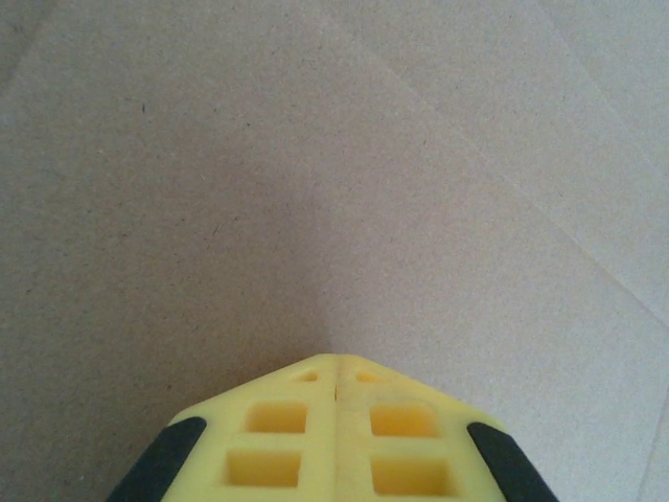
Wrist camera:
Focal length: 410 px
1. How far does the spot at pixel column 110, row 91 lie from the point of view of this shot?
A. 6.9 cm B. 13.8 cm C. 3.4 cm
A
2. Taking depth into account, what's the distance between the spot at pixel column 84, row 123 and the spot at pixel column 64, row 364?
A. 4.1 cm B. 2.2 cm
A
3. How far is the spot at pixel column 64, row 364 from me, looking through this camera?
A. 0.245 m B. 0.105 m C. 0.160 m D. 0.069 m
D
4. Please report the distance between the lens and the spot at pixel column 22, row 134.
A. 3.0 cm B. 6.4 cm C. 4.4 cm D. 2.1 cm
B
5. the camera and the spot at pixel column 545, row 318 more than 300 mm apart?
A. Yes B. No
B
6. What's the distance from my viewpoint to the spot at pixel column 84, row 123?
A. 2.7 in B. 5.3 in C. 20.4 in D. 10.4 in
A
